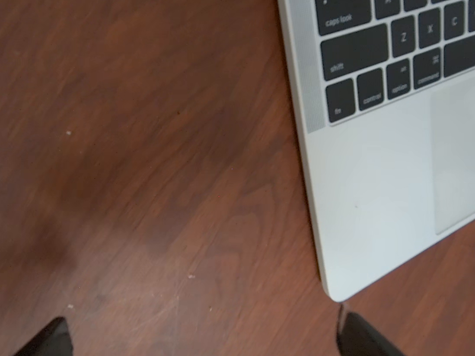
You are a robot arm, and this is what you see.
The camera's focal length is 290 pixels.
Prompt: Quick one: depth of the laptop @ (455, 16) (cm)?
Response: The depth is 15.7 centimetres.

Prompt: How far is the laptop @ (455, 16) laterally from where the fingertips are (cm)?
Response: Approximately 13.3 centimetres right.

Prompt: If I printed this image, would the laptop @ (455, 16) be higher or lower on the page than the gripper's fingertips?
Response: The laptop @ (455, 16) is higher in the image.

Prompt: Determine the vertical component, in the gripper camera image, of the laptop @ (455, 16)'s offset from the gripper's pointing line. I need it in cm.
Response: Move 8.2 centimetres up.

